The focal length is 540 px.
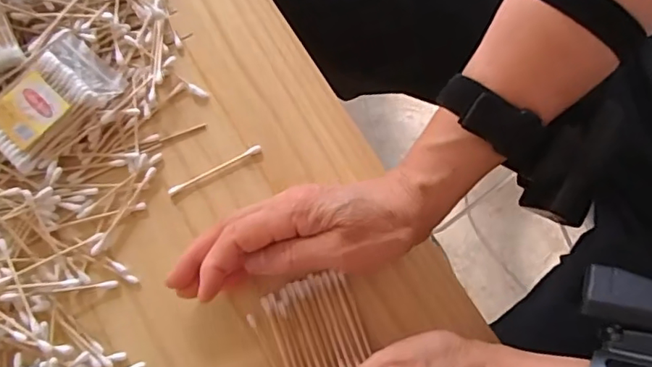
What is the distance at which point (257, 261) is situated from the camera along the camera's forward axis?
12.42 inches

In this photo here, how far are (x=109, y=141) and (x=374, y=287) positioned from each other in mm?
210

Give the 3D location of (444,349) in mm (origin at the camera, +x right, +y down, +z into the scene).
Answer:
(63, 90, 299)

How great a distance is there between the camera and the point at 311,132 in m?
0.393

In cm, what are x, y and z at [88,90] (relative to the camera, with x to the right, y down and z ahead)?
(-16.2, -6.3, 35.8)

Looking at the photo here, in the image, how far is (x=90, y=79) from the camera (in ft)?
1.218

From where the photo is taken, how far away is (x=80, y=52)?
1.231 feet

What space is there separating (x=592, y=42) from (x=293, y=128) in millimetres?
192

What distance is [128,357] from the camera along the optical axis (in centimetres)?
33.5

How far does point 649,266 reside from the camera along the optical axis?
0.366 metres

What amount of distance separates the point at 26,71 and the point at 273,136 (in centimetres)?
17.6

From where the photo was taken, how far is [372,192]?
313 mm

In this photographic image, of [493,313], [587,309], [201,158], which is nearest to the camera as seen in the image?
[587,309]

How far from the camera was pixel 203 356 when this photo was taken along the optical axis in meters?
0.343

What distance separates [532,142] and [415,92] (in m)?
0.203

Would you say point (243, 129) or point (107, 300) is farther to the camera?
point (243, 129)

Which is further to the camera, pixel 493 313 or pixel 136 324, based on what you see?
pixel 493 313

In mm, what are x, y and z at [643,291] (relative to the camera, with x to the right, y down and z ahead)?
(162, 55, 291)

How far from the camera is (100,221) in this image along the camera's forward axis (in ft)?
1.176

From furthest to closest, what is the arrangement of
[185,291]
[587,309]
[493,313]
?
1. [493,313]
2. [185,291]
3. [587,309]

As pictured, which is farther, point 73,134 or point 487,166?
point 73,134

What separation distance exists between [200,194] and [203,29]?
13.0 centimetres

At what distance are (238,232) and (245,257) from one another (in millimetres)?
17
